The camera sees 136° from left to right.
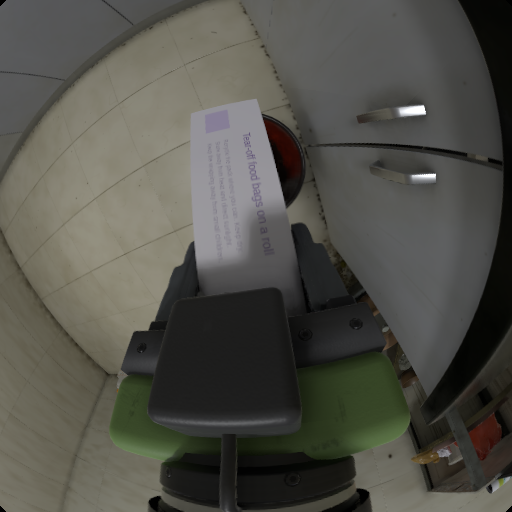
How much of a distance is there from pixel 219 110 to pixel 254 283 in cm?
14.2

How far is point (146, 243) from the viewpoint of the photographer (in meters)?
0.866

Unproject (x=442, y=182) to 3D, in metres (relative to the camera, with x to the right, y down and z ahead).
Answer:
(0.175, -0.069, 0.140)

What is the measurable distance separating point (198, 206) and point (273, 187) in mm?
49

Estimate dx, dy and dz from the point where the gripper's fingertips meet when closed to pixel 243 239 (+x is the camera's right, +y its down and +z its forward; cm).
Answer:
(-0.2, -0.3, -3.4)

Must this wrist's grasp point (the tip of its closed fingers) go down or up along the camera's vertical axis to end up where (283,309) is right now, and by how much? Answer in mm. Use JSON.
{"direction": "down", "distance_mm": 19}

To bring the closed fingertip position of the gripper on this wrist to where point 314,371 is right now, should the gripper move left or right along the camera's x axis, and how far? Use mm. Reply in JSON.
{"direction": "right", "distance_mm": 22}

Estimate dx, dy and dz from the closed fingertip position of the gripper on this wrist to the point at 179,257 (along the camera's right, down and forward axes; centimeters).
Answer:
(-32.9, 1.3, 74.3)

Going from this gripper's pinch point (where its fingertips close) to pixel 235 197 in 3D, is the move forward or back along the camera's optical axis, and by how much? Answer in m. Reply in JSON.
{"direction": "back", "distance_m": 0.028}

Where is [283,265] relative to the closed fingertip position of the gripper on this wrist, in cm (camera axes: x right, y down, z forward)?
(2.0, 1.2, -4.0)

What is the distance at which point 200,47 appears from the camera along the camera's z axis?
0.501 m

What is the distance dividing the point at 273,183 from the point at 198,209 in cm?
5.0

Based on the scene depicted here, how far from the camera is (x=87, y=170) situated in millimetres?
692

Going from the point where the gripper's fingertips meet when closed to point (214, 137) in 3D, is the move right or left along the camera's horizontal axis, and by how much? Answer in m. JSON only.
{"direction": "left", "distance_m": 0.026}

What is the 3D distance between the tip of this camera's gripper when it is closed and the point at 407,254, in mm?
240

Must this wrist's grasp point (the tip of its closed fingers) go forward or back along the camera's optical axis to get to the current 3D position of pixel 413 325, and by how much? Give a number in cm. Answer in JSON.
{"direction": "forward", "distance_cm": 11.5}

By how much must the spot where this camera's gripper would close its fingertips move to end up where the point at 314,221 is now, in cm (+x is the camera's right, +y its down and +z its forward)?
(23.9, -13.2, 67.7)

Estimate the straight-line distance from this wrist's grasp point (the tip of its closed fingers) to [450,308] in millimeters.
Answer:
237

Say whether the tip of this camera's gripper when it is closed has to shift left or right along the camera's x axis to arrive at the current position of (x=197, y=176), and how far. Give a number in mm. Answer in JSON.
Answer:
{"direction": "left", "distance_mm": 35}

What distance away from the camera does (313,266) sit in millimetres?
108
